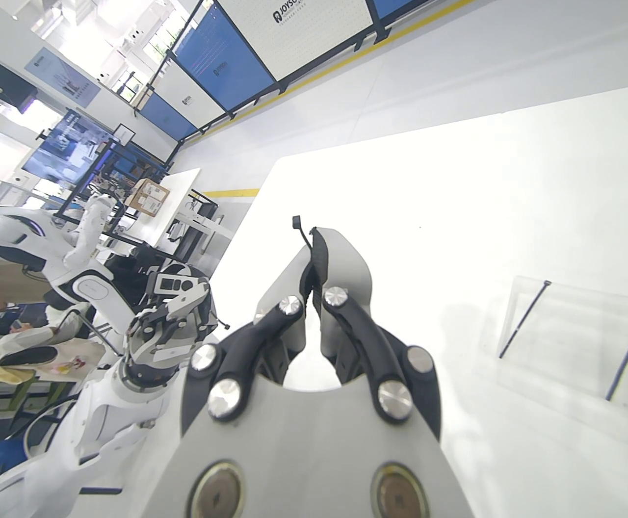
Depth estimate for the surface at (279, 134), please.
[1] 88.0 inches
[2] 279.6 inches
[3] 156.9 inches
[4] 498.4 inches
[1] 88.0 inches
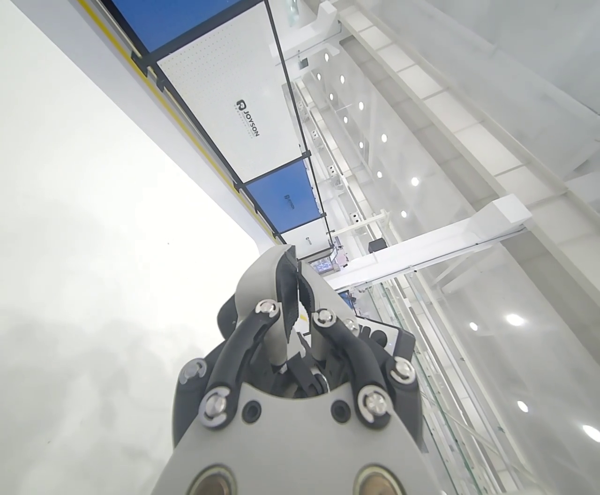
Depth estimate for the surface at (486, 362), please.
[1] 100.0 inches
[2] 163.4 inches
[2] 163.4 inches
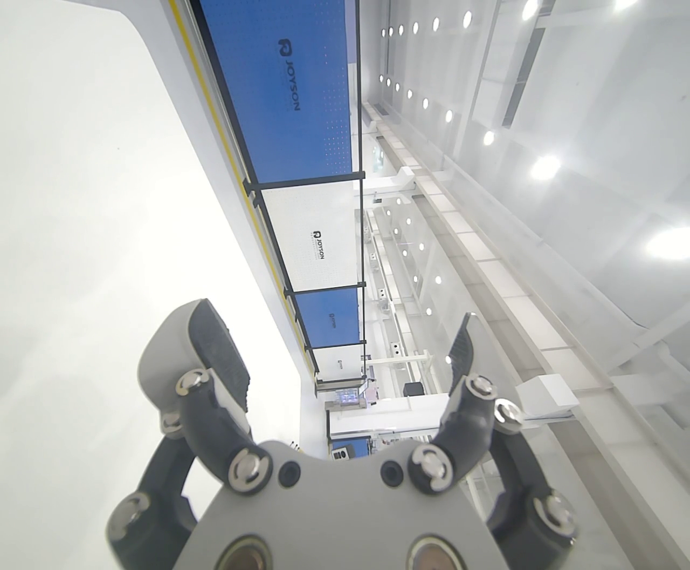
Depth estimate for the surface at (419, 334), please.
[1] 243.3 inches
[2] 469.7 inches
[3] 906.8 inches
[1] 243.3 inches
